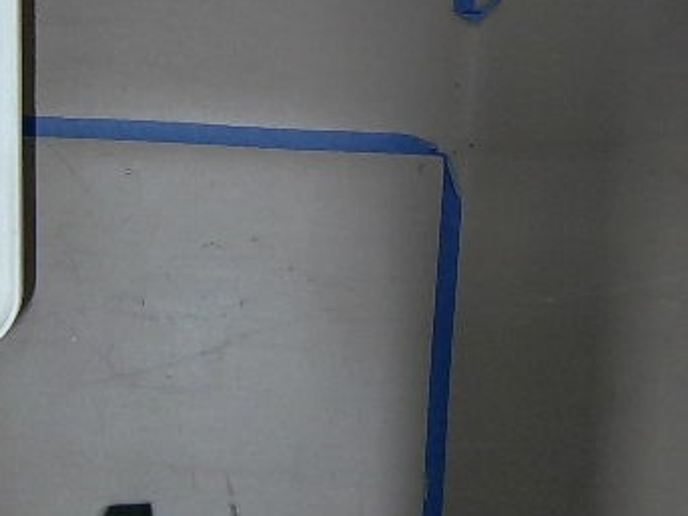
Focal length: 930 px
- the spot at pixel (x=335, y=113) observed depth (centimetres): 45
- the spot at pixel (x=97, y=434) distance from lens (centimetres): 49
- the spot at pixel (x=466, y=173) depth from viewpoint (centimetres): 45
